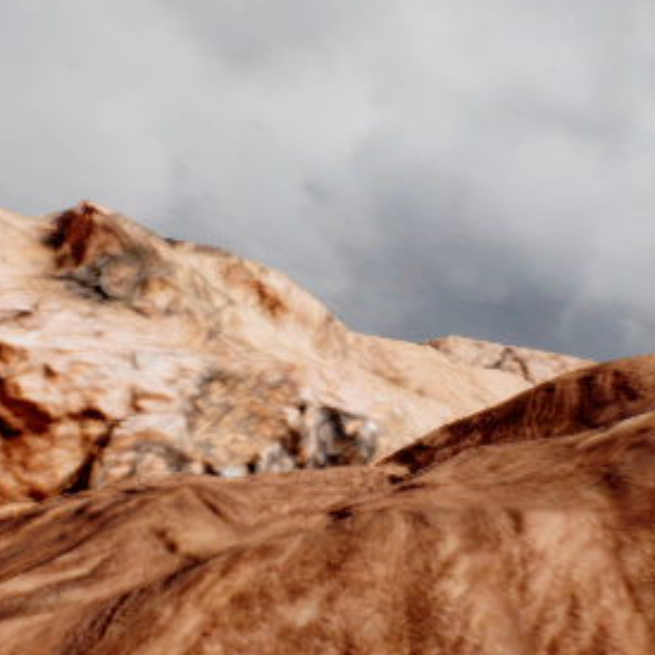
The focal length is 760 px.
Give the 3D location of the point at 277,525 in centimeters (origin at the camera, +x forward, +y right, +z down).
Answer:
(854, -53, 220)

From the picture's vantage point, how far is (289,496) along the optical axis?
981 centimetres

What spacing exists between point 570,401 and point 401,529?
8.24 m

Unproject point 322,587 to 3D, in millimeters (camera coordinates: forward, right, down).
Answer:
(5621, -19, 1902)

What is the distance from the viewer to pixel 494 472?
8852 mm

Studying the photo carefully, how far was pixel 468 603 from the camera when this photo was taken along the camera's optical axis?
5483mm

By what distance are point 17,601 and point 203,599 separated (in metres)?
2.04

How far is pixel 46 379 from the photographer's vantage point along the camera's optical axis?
24.9 metres

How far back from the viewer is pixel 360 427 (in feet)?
89.1

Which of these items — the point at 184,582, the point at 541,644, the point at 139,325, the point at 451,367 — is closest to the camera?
the point at 541,644

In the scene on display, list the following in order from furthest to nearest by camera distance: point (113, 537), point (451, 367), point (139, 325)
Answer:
point (451, 367)
point (139, 325)
point (113, 537)

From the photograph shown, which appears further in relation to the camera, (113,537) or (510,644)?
(113,537)

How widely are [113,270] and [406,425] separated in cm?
1737

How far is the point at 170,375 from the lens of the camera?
2731 cm

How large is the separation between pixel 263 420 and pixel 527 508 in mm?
19280

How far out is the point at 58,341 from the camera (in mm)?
25956

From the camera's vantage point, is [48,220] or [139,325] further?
[48,220]

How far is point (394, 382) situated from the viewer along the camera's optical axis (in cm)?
4377

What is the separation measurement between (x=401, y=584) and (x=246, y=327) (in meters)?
33.5

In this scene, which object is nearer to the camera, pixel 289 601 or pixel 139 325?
pixel 289 601

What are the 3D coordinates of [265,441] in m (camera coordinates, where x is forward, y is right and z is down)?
(25.75, -2.00, 3.85)

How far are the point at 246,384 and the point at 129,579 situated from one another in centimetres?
2054

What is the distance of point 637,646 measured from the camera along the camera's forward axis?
16.9ft
